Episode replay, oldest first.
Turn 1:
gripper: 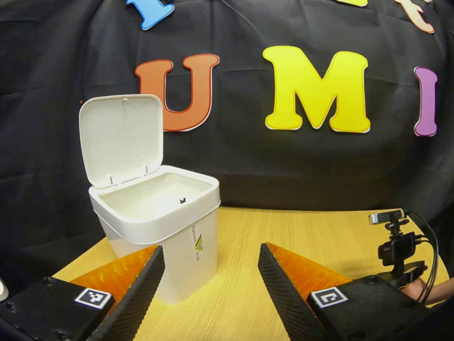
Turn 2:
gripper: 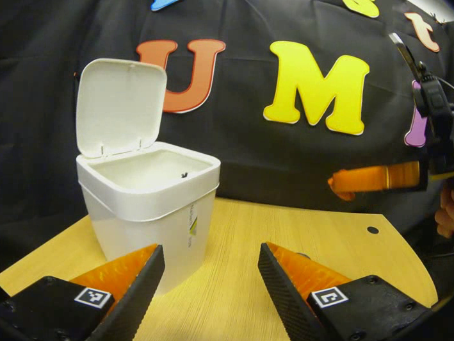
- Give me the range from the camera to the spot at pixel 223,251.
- 476 mm
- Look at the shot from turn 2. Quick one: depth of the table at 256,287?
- 365 mm
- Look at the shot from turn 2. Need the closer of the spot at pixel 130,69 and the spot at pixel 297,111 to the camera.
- the spot at pixel 130,69
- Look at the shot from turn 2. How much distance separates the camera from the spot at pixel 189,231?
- 300 mm
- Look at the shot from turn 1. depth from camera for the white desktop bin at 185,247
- 297 mm
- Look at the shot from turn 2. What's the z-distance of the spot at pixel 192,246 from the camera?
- 330 mm
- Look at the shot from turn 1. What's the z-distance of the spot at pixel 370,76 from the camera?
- 466 mm
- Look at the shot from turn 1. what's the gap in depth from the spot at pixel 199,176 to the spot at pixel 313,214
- 284 mm
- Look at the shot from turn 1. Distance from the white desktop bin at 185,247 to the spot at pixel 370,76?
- 723 mm
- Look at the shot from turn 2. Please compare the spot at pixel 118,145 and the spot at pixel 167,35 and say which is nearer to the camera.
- the spot at pixel 118,145
